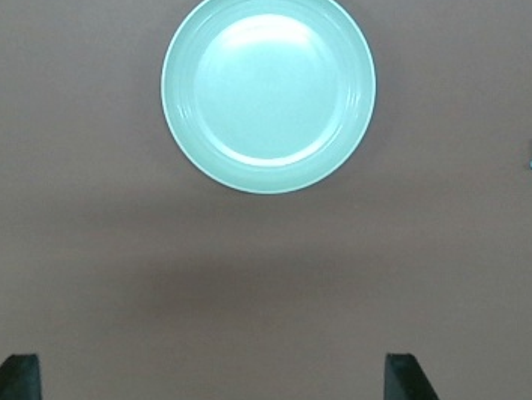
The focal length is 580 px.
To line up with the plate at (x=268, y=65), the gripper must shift right.
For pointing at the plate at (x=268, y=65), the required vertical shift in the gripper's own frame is up.
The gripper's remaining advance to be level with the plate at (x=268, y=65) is 0.40 m.
